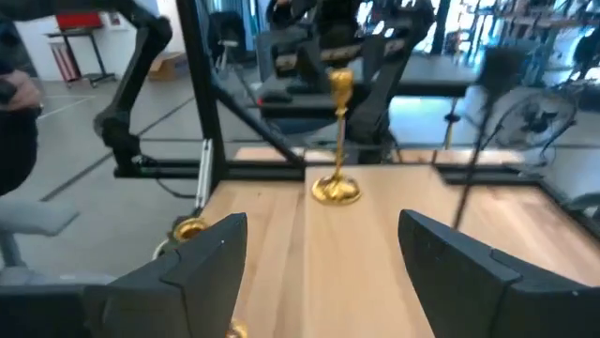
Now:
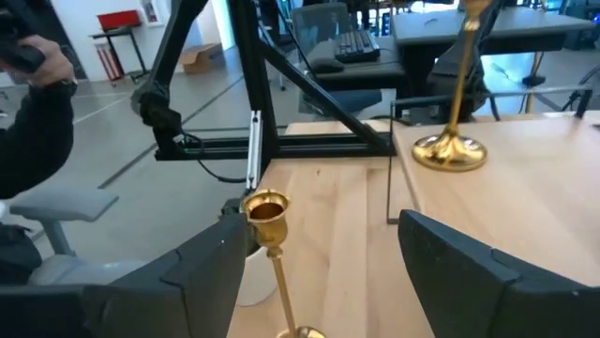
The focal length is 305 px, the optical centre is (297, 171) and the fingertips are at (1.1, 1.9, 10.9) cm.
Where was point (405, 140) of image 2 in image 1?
[312, 178]
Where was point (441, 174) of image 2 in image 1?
[326, 207]
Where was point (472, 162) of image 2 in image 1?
[349, 200]
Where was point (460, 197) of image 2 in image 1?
[334, 228]
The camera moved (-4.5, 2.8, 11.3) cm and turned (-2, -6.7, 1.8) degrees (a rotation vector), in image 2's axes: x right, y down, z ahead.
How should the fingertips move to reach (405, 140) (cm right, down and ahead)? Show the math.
Same point in image 1: (312, 178)
Lens distortion: small
Without the rotation = (312, 178) rotated by (2, 6.7, -1.8) degrees = (348, 166)
Parallax in x = 348 - 405 = -57 px
Pixels from centre = 348 - 297 = 51 px
Depth = (focal length × move right - pixels from centre × move ahead) / parallax = (305 × (-4.5) - 51 × 11.3) / (-57) = (-1372.5 - 576.3) / (-57) = -1948.8 / (-57) = 34.2 cm
Right of the camera = (x - centre x) × depth / focal length = (405 - 297) × 34.2 / 305 = 12.1 cm
Down from the camera = (y - centre y) × depth / focal length = (140 - 171) × 34.2 / 305 = -3.5 cm
From the fingertips = (right, down, depth) - fingertips = (12.1, -3.5, 34.2) - (1.1, 1.9, 10.9) = (11.0, -5.4, 23.3) cm
Between the fingers? no
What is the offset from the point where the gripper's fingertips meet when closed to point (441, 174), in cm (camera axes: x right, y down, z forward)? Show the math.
Same point in image 1: (326, 207)
Lens distortion: small
Without the rotation = (326, 207) rotated by (2, 6.7, -1.8) degrees = (363, 195)
Parallax in x = 363 - 441 = -78 px
Pixels from centre = 363 - 297 = 66 px
Depth = (focal length × move right - pixels from centre × move ahead) / parallax = (305 × (-4.5) - 66 × 11.3) / (-78) = (-1372.5 - 745.8) / (-78) = -2118.3 / (-78) = 27.2 cm
Right of the camera = (x - centre x) × depth / focal length = (441 - 297) × 27.2 / 305 = 12.8 cm
Down from the camera = (y - centre y) × depth / focal length = (174 - 171) × 27.2 / 305 = 0.3 cm
From the fingertips = (right, down, depth) - fingertips = (12.8, 0.3, 27.2) - (1.1, 1.9, 10.9) = (11.7, -1.6, 16.3) cm
Between the fingers? no
